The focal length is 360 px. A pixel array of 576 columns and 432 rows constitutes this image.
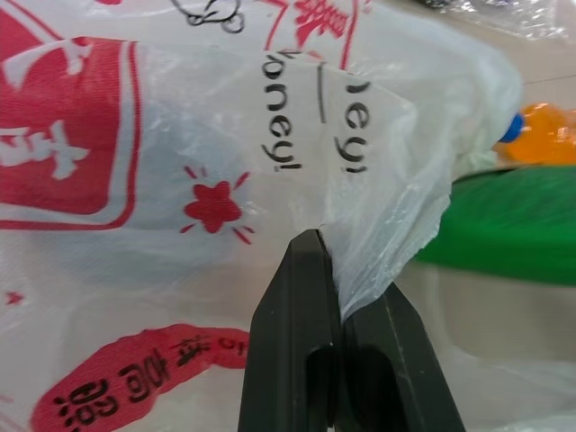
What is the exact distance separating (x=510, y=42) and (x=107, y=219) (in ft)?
1.61

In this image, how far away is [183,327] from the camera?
13.3 cm

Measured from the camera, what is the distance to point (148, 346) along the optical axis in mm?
130

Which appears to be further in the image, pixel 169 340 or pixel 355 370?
pixel 169 340

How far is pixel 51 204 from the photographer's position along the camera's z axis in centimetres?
11.5

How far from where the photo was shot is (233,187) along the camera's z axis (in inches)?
4.68

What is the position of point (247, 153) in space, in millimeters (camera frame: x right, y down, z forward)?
(-14, -21, 117)

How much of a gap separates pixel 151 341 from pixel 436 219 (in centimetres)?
11.0

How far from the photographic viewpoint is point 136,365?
0.13 meters

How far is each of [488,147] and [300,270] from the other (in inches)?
4.02

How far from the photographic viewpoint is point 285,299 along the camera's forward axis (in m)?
0.07

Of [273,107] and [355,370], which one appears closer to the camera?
[355,370]

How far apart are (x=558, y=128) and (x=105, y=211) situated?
1.161 feet

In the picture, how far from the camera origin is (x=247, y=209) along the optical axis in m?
0.12

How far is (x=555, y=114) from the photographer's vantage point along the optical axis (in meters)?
0.31

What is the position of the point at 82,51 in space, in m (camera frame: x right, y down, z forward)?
(-0.064, -0.052, 0.110)

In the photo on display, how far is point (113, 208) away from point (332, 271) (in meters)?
0.09

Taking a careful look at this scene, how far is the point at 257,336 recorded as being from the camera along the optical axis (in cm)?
6.2

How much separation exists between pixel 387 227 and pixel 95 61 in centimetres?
10.3

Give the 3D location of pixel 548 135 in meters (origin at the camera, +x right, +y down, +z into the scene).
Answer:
(0.223, -0.071, 0.304)
